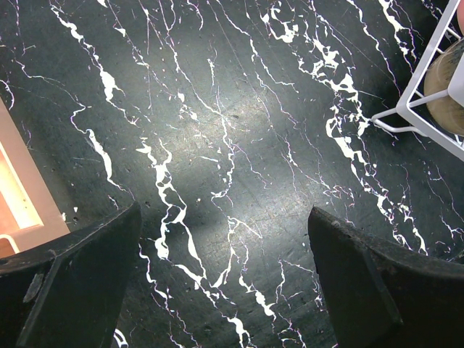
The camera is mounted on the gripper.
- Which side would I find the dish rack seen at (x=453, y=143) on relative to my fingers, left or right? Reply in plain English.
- I'm going with right.
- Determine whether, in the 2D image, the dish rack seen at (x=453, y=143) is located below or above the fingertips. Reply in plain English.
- The dish rack seen at (x=453, y=143) appears above the fingertips in the 2D image.
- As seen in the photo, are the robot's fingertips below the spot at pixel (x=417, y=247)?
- No.
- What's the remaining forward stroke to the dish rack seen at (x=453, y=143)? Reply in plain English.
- Something like 11.8cm.
